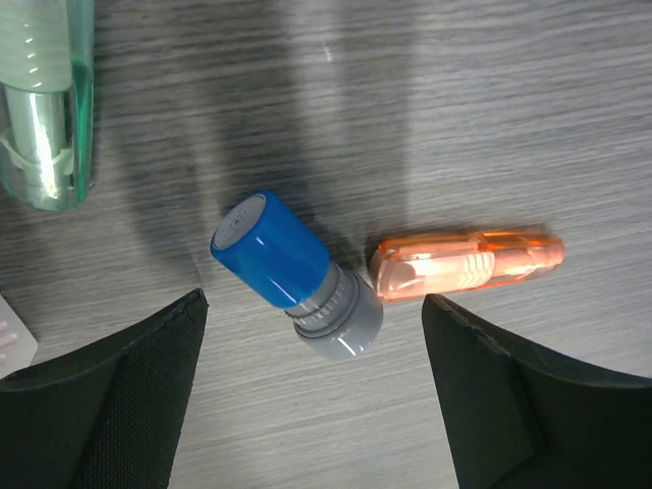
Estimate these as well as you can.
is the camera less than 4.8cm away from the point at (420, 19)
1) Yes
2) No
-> 2
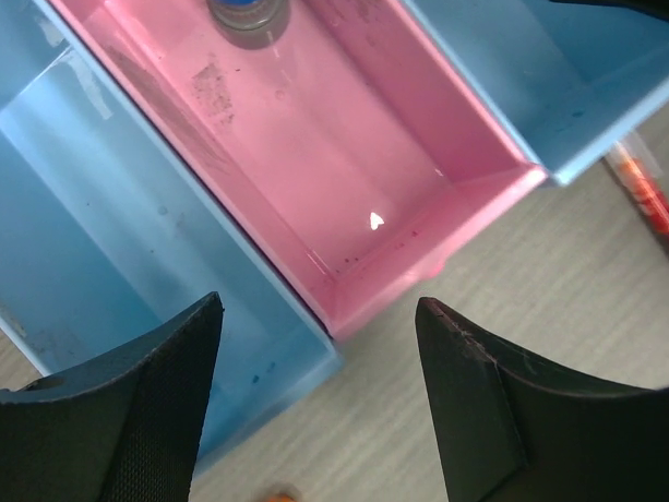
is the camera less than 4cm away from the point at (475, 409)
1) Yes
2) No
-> 2
